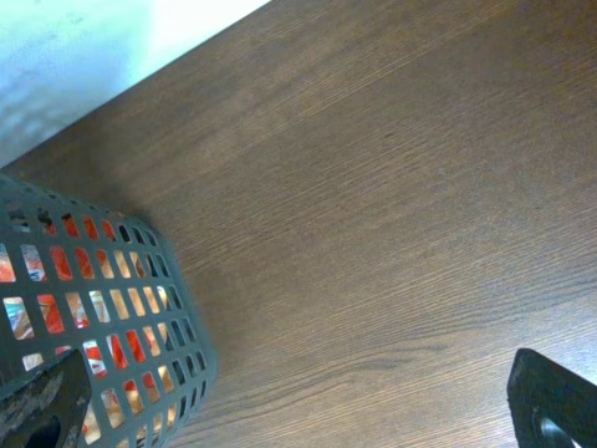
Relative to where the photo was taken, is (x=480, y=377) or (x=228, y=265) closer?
(x=480, y=377)

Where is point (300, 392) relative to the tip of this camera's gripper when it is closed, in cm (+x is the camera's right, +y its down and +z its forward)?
(0.1, 14.3, 32.9)

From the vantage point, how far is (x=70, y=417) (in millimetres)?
85

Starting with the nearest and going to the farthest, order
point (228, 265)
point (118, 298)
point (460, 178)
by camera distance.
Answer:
point (118, 298) < point (460, 178) < point (228, 265)

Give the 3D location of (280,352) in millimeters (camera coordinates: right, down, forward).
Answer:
(-19, 138, 433)

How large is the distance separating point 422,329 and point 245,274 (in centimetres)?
19.5

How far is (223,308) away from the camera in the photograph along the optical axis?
454 mm

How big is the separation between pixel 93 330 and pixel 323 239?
0.23m

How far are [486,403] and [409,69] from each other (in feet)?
1.12

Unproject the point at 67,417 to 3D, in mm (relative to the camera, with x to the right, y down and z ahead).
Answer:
(-48, 40, 84)

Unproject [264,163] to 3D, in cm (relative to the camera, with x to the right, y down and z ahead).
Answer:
(-3.8, -6.8, 45.4)

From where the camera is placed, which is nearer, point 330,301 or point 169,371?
point 169,371

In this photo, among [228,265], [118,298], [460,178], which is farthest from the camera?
[228,265]

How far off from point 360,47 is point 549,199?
247mm

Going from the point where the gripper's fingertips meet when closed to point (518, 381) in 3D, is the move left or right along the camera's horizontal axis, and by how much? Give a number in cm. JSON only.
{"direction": "right", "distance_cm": 4.8}

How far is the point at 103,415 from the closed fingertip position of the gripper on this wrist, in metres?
0.23

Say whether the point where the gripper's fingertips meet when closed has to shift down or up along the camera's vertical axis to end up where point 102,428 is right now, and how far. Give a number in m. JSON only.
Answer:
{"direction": "down", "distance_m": 0.094}

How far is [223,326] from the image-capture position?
0.45m

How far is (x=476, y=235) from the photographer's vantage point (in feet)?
1.28

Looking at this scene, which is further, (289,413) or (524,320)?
(289,413)

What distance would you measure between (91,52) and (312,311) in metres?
0.36

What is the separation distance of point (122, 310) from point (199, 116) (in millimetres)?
245

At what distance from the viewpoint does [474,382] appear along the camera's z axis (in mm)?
381

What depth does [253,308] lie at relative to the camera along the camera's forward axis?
0.45 metres

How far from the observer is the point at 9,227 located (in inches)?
10.32

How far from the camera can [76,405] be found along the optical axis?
87 millimetres

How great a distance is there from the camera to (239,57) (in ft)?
1.55
